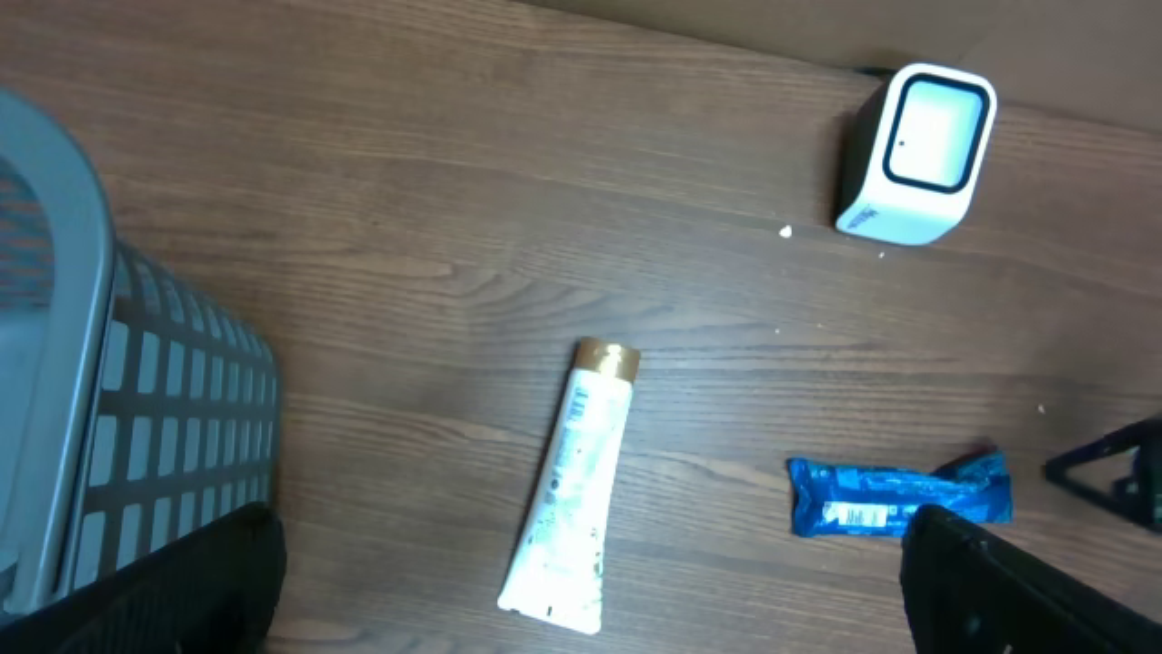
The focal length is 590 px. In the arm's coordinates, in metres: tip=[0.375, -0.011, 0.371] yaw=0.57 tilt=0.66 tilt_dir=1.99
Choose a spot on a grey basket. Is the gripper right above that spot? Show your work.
Grey basket: at (138, 373)
Spot straight below the gripper: (526, 462)
Gap right in the picture ≈ -0.166 m
Gap up in the picture ≈ 0.042 m
Picture right, in the arm's axes = (cos(yaw), sin(yaw)) = (cos(0.57), sin(0.57)) = (0.842, 0.540)
Picture up, in the arm's axes = (-sin(yaw), cos(yaw)) = (-0.540, 0.842)
Move = gap right * picture right + gap up * picture up = -0.166 * (0.842, 0.540) + 0.042 * (-0.540, 0.842) = (-0.162, -0.054) m
Target = tip + move = (0.375, -0.011) + (-0.162, -0.054) = (0.213, -0.065) m
Length of the move = sqrt((-0.162)^2 + (-0.054)^2) = 0.171 m
Lined up (within 0.02 m)? 0.171 >= 0.02, so no
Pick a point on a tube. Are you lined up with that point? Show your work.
Tube: at (551, 591)
Spot straight below the gripper: (526, 462)
Gap right in the picture ≈ 0.019 m
Gap up in the picture ≈ -0.092 m
Picture right, in the arm's axes = (cos(yaw), sin(yaw)) = (cos(0.57), sin(0.57)) = (0.842, 0.540)
Picture up, in the arm's axes = (-sin(yaw), cos(yaw)) = (-0.540, 0.842)
Move = gap right * picture right + gap up * picture up = 0.019 * (0.842, 0.540) + (-0.092) * (-0.540, 0.842) = (0.066, -0.067) m
Target = tip + move = (0.375, -0.011) + (0.066, -0.067) = (0.441, -0.078) m
Length of the move = sqrt(0.066^2 + (-0.067)^2) = 0.094 m
Lined up (within 0.02 m)? 0.094 >= 0.02, so no
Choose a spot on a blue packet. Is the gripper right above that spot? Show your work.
Blue packet: at (857, 500)
Spot straight below the gripper: (526, 462)
Gap right in the picture ≈ 0.254 m
Gap up in the picture ≈ -0.028 m
Picture right, in the arm's axes = (cos(yaw), sin(yaw)) = (cos(0.57), sin(0.57)) = (0.842, 0.540)
Picture up, in the arm's axes = (-sin(yaw), cos(yaw)) = (-0.540, 0.842)
Move = gap right * picture right + gap up * picture up = 0.254 * (0.842, 0.540) + (-0.028) * (-0.540, 0.842) = (0.229, 0.114) m
Target = tip + move = (0.375, -0.011) + (0.229, 0.114) = (0.604, 0.103) m
Length of the move = sqrt(0.229^2 + 0.114^2) = 0.256 m
Lined up (within 0.02 m)? 0.256 >= 0.02, so no
